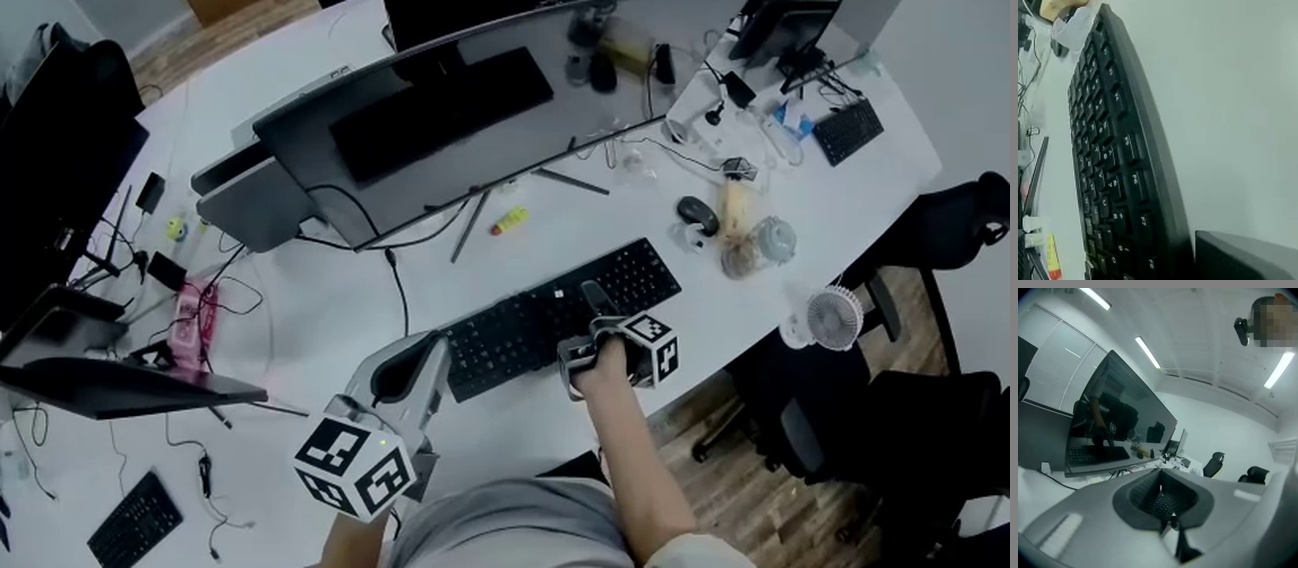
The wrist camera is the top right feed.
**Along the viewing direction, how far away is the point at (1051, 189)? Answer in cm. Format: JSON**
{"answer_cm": 23.5}

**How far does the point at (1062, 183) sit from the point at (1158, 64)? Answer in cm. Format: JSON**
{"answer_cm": 20.2}

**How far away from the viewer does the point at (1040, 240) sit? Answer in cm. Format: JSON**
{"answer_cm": 23.4}

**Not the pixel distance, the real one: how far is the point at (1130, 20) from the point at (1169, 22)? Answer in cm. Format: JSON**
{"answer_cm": 5.6}

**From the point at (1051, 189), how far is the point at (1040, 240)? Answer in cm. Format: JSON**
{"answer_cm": 11.5}

